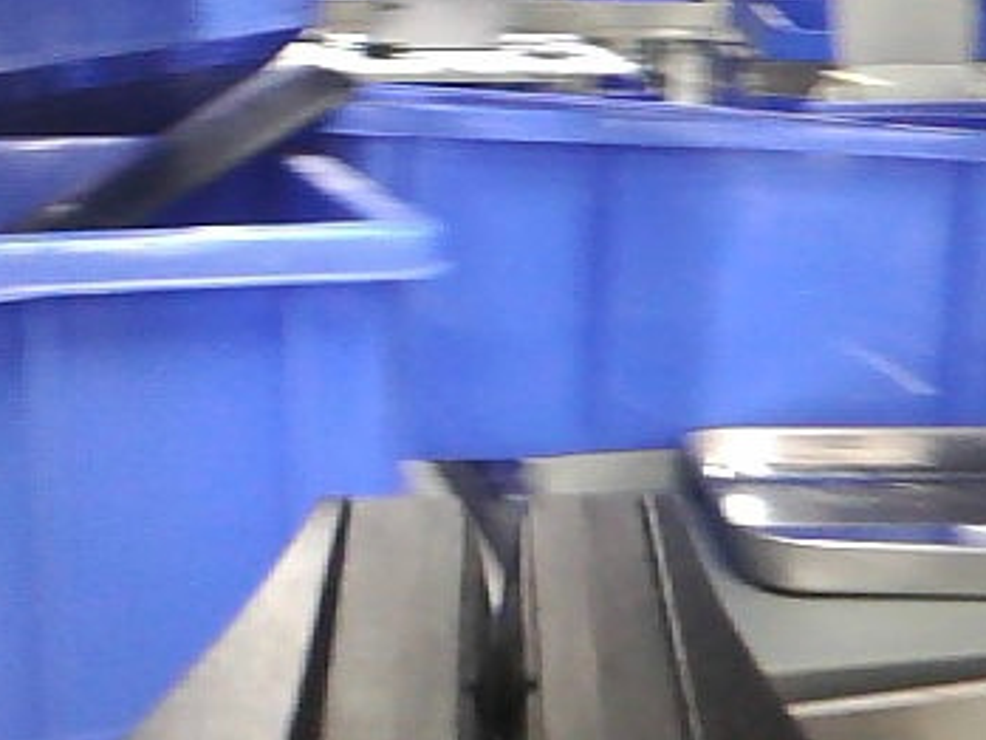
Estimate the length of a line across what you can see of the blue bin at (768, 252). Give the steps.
True size ≈ 15.3 cm
Edges: (763, 423), (772, 118)
Size in the image = √((772 - 763)² + (423 - 118)²) = 305 px
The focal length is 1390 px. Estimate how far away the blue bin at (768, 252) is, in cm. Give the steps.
Depth = focal length × true size / size in the image = 1390 × 15.3 / 305 = 69.7 cm
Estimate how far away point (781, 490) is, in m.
0.64
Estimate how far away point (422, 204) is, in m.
0.65
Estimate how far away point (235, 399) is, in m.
0.41
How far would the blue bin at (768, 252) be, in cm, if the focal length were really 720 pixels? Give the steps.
Depth = focal length × true size / size in the image = 720 × 15.3 / 305 = 36.1 cm
